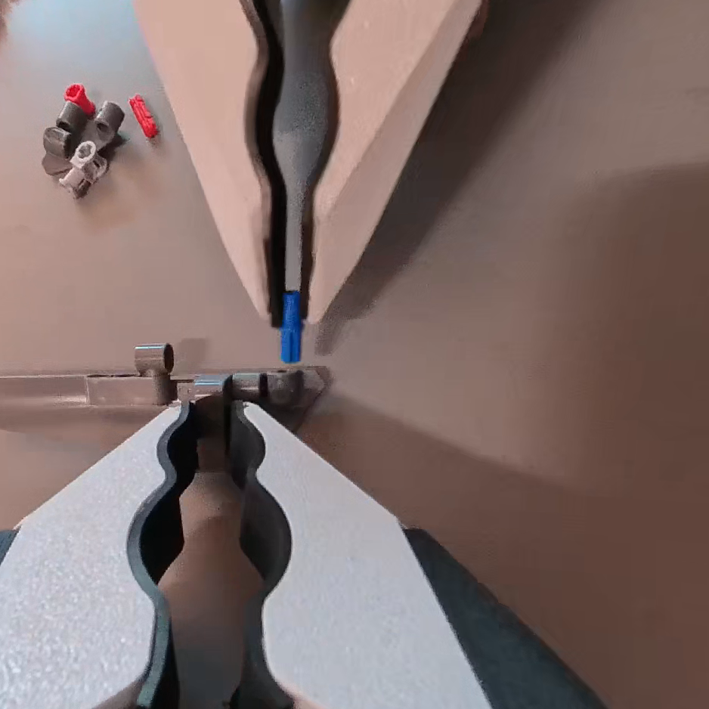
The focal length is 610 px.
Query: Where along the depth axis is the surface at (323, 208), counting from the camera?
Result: 12.5 centimetres
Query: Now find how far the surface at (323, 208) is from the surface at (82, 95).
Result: 12.4 centimetres
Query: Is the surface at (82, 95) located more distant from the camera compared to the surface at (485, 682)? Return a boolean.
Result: true
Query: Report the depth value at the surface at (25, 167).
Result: 20.2 centimetres
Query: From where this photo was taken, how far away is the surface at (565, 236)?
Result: 16.7 centimetres
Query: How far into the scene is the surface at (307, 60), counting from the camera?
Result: 20.1 centimetres
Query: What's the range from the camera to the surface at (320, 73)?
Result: 19.8 centimetres
